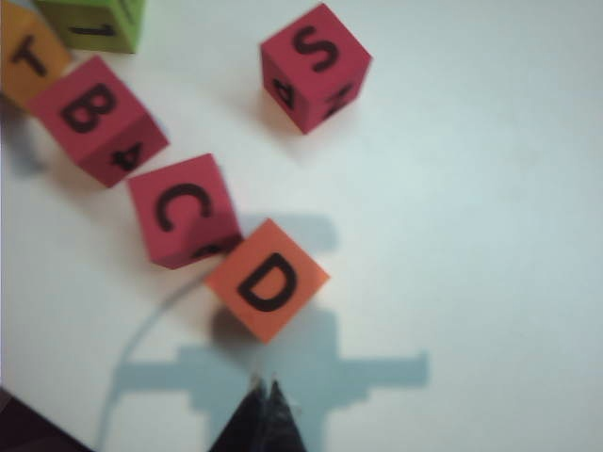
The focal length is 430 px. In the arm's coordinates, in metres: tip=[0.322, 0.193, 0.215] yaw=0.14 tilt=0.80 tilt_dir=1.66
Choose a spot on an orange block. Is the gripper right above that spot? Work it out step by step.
Orange block: pixel (267, 280)
Spot straight below the gripper: (278, 353)
Gap right in the image ≈ -0.006 m
Gap up in the image ≈ 0.040 m
Image right, in the arm's axes = (cos(yaw), sin(yaw)) = (cos(0.14), sin(0.14)) = (0.990, 0.140)
Image up, in the arm's axes = (-sin(yaw), cos(yaw)) = (-0.140, 0.990)
Move = gap right × image right + gap up × image up = -0.006 × (0.990, 0.140) + 0.040 × (-0.140, 0.990) = (-0.012, 0.039) m
New position = tip + move = (0.322, 0.193) + (-0.012, 0.039) = (0.310, 0.232) m
Distance to move = √((-0.012)² + 0.039²) = 0.041 m
Lined up (within 0.02 m)? 0.041 ≥ 0.02, so no
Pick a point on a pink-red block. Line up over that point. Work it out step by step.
Pink-red block: pixel (89, 110)
Spot straight below the gripper: (278, 353)
Gap right in the image ≈ -0.114 m
Gap up in the image ≈ 0.135 m
Image right, in the arm's axes = (cos(yaw), sin(yaw)) = (cos(0.14), sin(0.14)) = (0.990, 0.140)
Image up, in the arm's axes = (-sin(yaw), cos(yaw)) = (-0.140, 0.990)
Move = gap right × image right + gap up × image up = -0.114 × (0.990, 0.140) + 0.135 × (-0.140, 0.990) = (-0.132, 0.118) m
New position = tip + move = (0.322, 0.193) + (-0.132, 0.118) = (0.190, 0.311) m
Distance to move = √((-0.132)² + 0.118²) = 0.177 m
Lined up before moving (within 0.02 m)? 0.177 ≥ 0.02, so no
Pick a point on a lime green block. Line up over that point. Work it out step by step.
Lime green block: pixel (105, 25)
Spot straight below the gripper: (278, 353)
Gap right in the image ≈ -0.120 m
Gap up in the image ≈ 0.207 m
Image right, in the arm's axes = (cos(yaw), sin(yaw)) = (cos(0.14), sin(0.14)) = (0.990, 0.140)
Image up, in the arm's axes = (-sin(yaw), cos(yaw)) = (-0.140, 0.990)
Move = gap right × image right + gap up × image up = -0.120 × (0.990, 0.140) + 0.207 × (-0.140, 0.990) = (-0.148, 0.188) m
New position = tip + move = (0.322, 0.193) + (-0.148, 0.188) = (0.174, 0.381) m
Distance to move = √((-0.148)² + 0.188²) = 0.239 m
Lined up before moving (within 0.02 m)? 0.239 ≥ 0.02, so no
